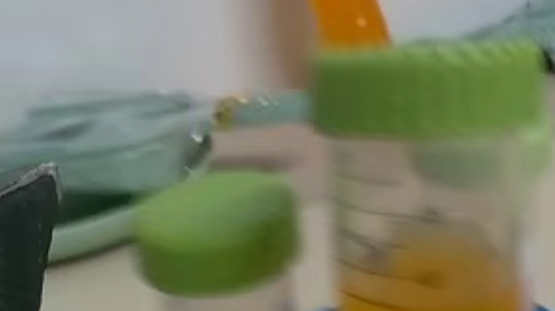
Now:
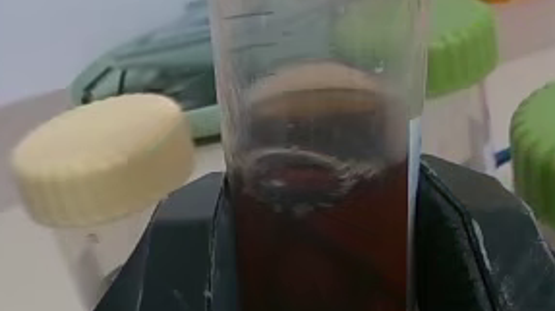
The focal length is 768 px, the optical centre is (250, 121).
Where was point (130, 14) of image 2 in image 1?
out of view
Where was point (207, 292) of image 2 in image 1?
on the gripper
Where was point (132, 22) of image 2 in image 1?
out of view
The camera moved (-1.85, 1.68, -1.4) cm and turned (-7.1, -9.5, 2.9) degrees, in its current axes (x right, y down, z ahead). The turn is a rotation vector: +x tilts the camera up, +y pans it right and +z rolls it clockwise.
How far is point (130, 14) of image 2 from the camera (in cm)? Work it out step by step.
Match in image 1: out of view, so can't triangulate
Depth by eye ≈ 56.6 cm
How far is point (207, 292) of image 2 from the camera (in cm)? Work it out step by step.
Match in image 1: it moves with the camera, so can't triangulate
Depth by eye ≈ 7.0 cm
